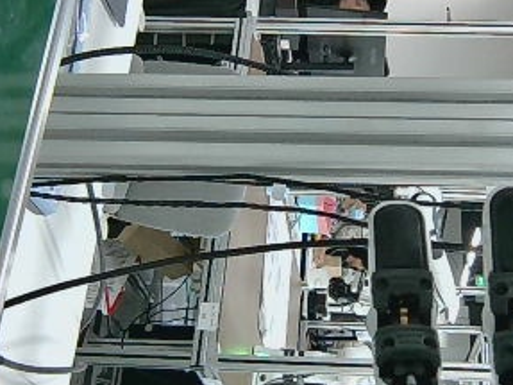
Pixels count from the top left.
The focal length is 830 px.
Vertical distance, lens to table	133mm
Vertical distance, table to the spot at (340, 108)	128mm
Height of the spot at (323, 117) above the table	118mm
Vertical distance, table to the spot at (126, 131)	0mm
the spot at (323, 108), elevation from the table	117mm
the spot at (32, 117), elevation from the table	0mm
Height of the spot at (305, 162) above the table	108mm
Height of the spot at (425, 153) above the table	180mm
